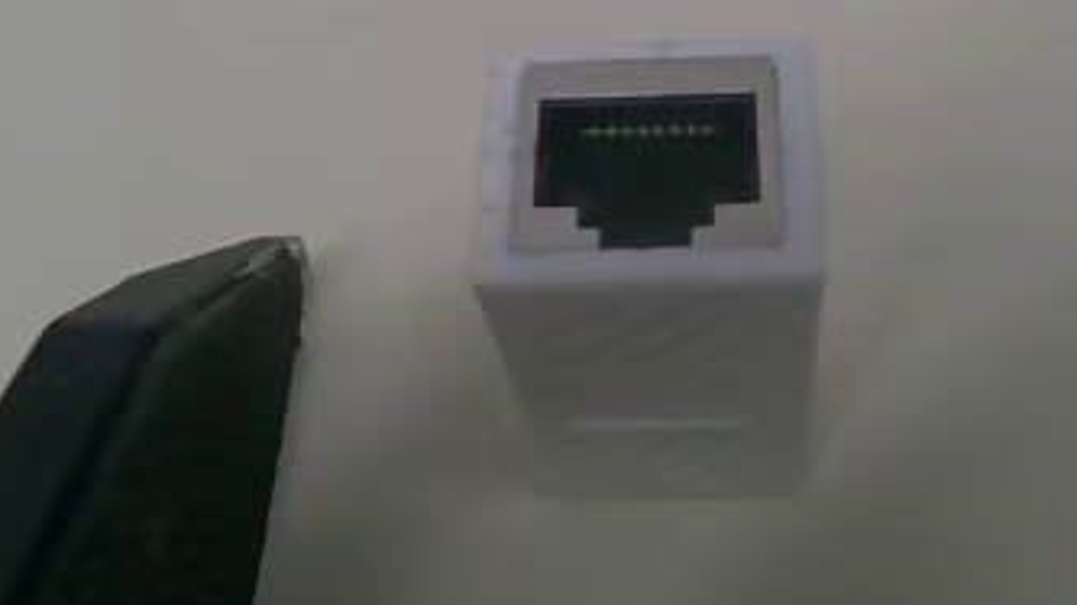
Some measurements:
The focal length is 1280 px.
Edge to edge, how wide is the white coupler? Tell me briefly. A gripper closing on the white coupler needs an opening of about 0.020 metres.
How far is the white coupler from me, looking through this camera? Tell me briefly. From the viewpoint of this photo, the white coupler is 0.077 metres away.
